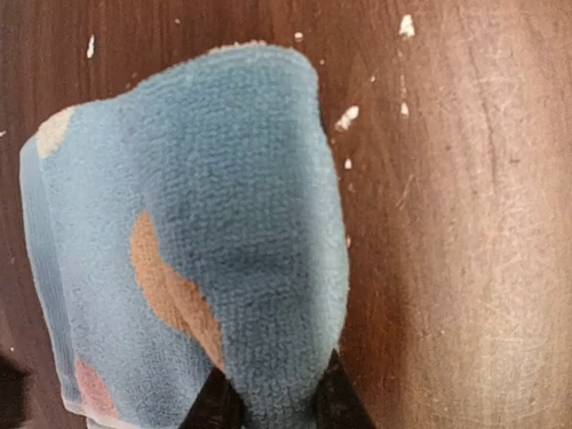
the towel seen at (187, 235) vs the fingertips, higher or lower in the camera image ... higher
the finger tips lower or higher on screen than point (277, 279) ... lower
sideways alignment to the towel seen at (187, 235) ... left 19 mm
